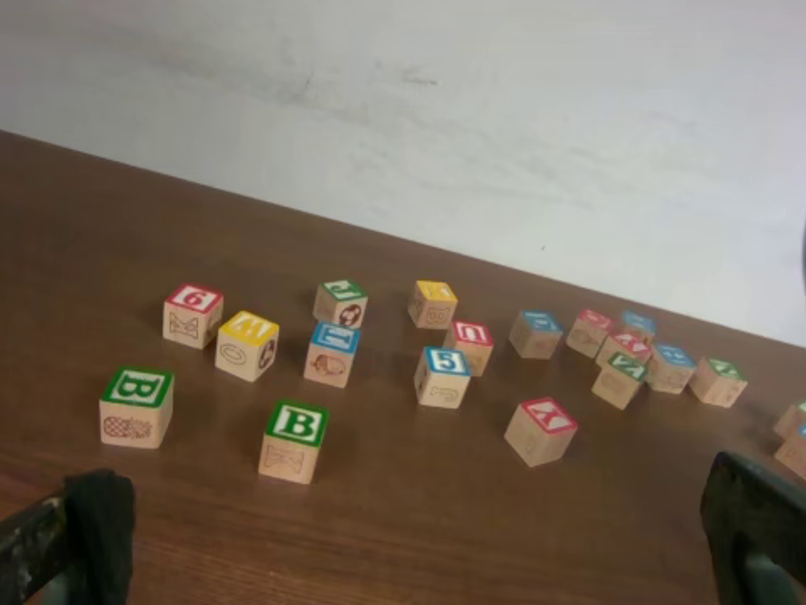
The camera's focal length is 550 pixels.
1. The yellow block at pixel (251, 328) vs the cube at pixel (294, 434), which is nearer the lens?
the cube
